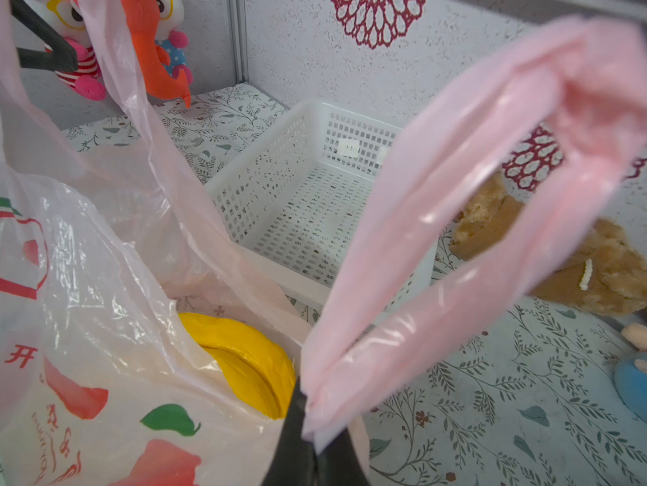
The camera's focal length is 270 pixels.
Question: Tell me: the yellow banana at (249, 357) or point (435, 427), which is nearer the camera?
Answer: the yellow banana at (249, 357)

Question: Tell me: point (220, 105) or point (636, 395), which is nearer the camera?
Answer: point (636, 395)

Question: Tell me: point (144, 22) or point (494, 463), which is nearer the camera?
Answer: point (494, 463)

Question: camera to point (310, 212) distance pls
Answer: approx. 0.455 m

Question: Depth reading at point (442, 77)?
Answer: approx. 0.444 m

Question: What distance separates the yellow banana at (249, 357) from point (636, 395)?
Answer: approx. 0.427 m

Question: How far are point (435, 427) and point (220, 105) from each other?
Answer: approx. 0.697 m

